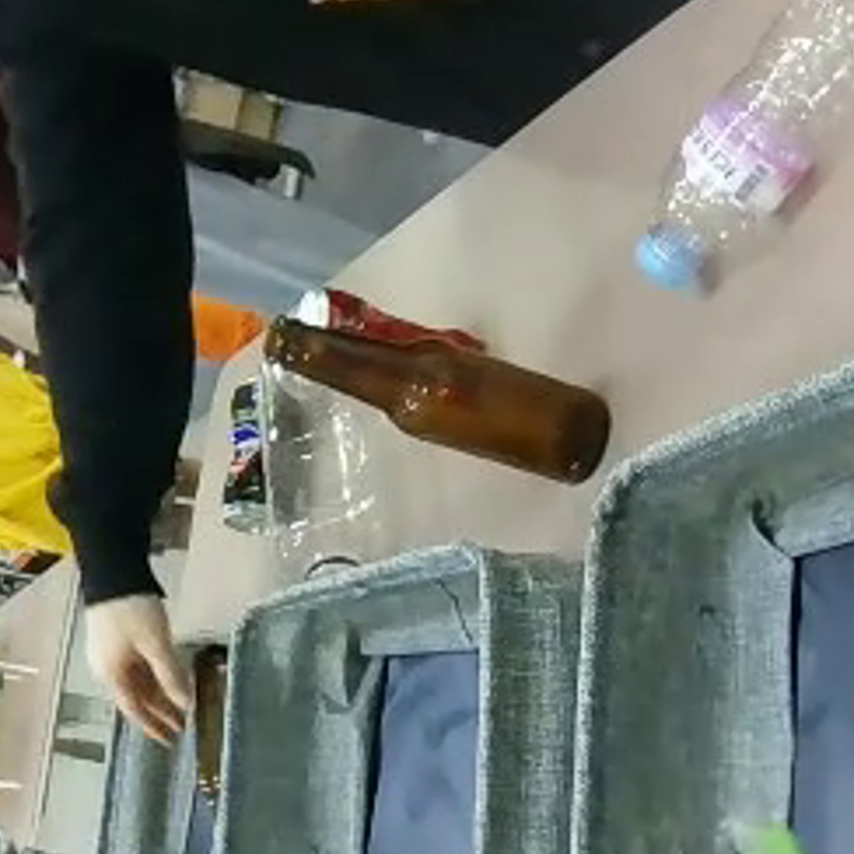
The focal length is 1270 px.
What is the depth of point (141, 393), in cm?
87.2
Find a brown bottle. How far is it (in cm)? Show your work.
Pixel: (467, 400)
Edges: (266, 339), (603, 443)
Span in the image = sqrt((603 - 266)^2 + (443 - 339)^2) = 353 px
Actual span: about 19.4 cm
Depth = focal length * actual span / span in the image = 1270 * 19.4 / 353 = 69.8 cm
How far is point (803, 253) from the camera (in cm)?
56.4
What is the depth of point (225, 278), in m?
2.455
